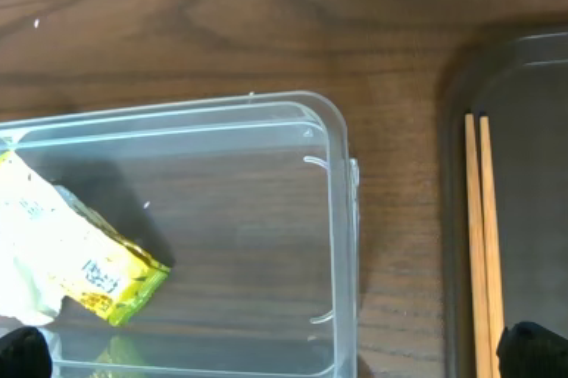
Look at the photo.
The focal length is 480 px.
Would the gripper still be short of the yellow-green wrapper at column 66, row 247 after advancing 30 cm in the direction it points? no
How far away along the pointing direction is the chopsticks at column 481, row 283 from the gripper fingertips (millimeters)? 135 mm
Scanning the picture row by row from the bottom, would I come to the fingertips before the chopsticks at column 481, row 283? yes
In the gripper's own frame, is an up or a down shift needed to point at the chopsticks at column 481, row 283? down
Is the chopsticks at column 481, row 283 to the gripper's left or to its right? right
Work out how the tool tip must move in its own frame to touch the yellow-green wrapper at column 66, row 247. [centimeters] left by 12.8 cm; down by 9.4 cm; forward by 17.5 cm
